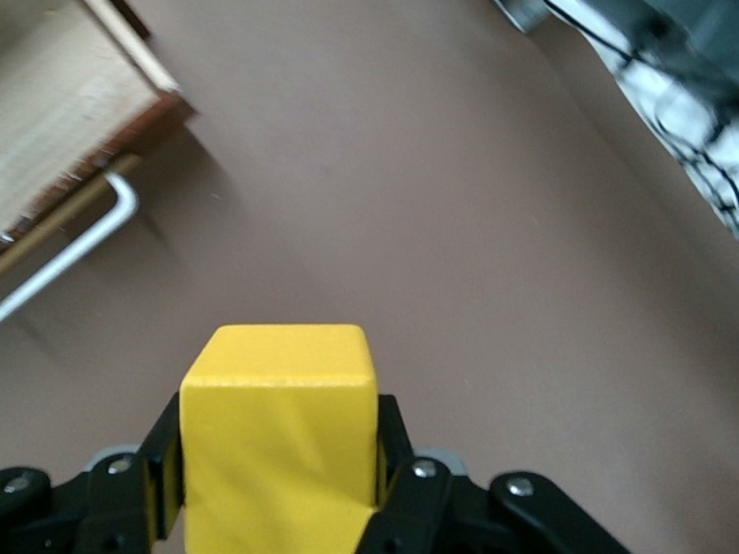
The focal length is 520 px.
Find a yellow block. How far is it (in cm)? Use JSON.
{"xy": [279, 398], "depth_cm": 13.0}
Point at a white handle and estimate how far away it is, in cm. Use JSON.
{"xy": [123, 210], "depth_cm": 41.5}
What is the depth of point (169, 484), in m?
0.129
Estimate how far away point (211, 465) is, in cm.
13.1
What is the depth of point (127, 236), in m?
0.554
